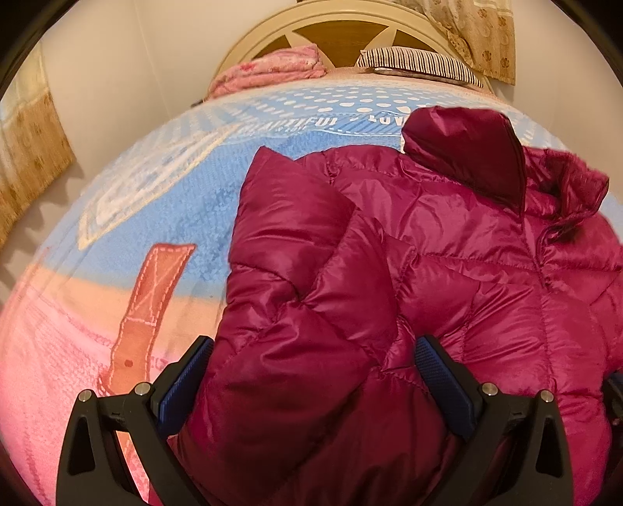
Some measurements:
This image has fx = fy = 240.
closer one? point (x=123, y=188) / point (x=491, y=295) point (x=491, y=295)
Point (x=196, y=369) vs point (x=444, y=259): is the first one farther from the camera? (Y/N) N
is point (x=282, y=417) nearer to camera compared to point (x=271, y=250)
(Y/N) Y
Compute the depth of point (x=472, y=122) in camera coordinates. 4.6 in
